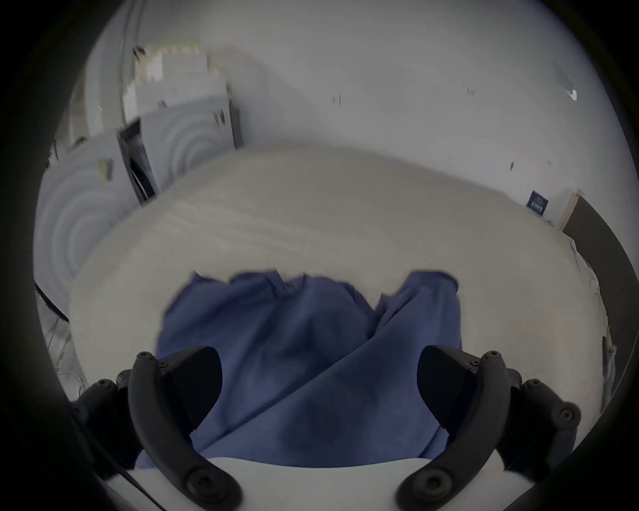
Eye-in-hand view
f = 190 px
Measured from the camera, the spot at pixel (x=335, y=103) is 737 millimetres away.
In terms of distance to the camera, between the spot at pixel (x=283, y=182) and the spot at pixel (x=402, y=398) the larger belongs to the spot at pixel (x=283, y=182).
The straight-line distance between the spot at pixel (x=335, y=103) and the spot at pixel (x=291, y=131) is 297 millimetres.
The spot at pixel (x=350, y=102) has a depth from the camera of 711 millimetres.
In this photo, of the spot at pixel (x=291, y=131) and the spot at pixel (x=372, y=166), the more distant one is the spot at pixel (x=291, y=131).
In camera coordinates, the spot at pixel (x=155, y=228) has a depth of 338 millimetres.
